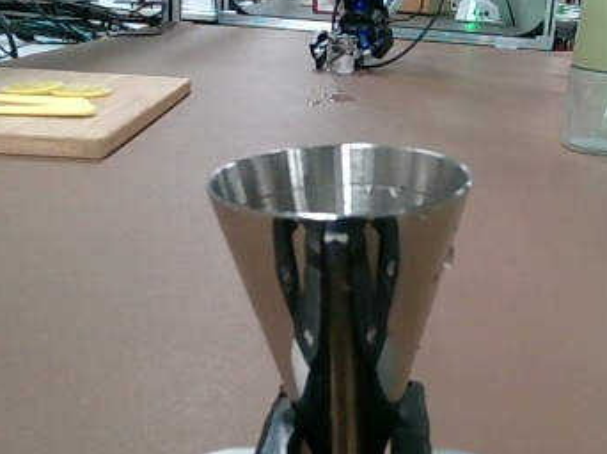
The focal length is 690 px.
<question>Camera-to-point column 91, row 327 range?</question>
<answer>12.3 inches.</answer>
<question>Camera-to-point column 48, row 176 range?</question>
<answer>20.1 inches.</answer>
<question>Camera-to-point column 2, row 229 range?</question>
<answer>16.3 inches.</answer>
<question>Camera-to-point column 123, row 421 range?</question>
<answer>9.9 inches.</answer>
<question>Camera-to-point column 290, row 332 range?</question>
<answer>4.9 inches.</answer>
